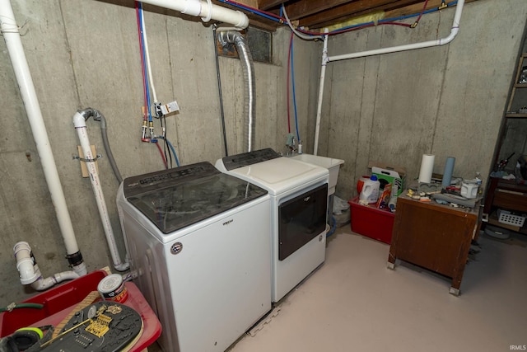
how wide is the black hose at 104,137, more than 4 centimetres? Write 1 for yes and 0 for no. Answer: 0
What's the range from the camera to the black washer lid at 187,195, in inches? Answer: 58.7 inches.
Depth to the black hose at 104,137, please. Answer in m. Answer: 1.533 metres.
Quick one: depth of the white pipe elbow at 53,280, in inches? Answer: 58.2 inches.
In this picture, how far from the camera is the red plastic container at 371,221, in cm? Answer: 248.7 centimetres.
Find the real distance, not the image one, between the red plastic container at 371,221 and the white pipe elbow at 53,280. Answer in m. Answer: 2.263 metres.
